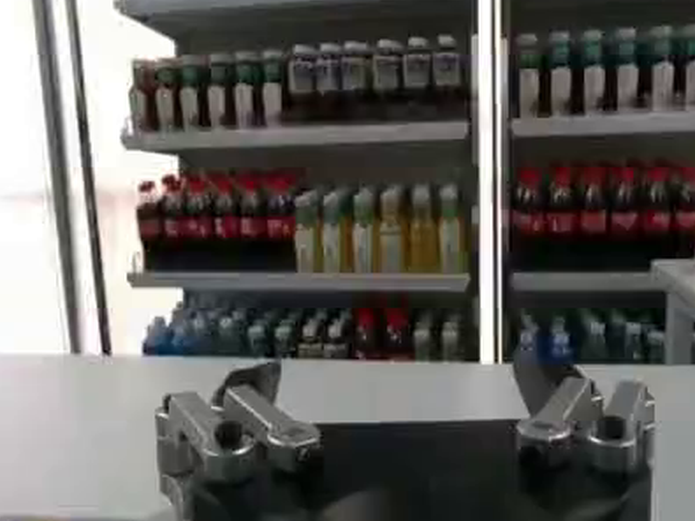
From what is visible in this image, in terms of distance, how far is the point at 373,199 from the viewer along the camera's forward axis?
4.705ft

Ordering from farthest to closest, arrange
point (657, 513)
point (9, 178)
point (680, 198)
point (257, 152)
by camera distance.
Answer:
point (9, 178) → point (257, 152) → point (680, 198) → point (657, 513)

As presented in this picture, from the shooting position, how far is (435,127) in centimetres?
134.7

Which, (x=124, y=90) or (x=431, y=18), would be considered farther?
(x=124, y=90)

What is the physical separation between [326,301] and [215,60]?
2.323 feet

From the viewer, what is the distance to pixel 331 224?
4.733ft

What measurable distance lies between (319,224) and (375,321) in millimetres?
281

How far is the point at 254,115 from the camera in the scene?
1487 millimetres

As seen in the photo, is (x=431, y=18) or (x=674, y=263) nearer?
(x=674, y=263)

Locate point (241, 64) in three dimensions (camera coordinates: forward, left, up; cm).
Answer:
(147.6, 26.4, 49.4)

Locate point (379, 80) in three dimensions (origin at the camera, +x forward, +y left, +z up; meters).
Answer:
(1.391, -0.078, 0.433)

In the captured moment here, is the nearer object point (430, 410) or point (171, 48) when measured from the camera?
point (430, 410)

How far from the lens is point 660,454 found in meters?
0.44

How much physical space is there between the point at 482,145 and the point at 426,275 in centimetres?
35.3

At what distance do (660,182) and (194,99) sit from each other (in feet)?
3.76

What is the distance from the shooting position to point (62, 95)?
88.55 inches

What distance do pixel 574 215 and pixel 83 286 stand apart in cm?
187.4

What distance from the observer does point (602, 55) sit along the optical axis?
1288 millimetres

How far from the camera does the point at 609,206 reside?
1.30m

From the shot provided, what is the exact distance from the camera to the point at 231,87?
4.896 feet

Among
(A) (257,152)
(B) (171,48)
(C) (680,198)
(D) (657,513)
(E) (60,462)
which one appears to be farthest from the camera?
(B) (171,48)

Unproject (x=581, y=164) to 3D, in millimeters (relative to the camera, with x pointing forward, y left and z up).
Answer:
(1486, -616, 252)

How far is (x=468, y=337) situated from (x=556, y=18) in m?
0.87
